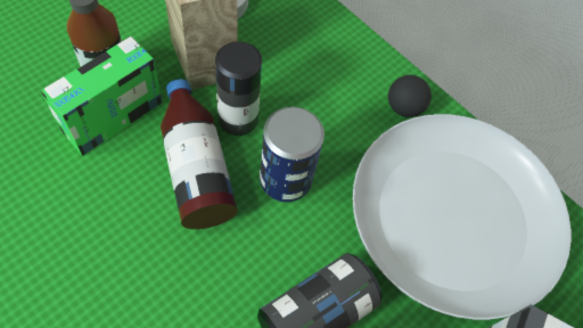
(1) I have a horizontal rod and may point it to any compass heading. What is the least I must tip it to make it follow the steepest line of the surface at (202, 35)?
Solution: about 90 deg
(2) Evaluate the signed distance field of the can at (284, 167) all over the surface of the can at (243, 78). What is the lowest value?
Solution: about 2 inches
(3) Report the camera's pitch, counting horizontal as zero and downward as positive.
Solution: about 62 deg
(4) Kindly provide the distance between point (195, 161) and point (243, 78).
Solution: about 4 inches
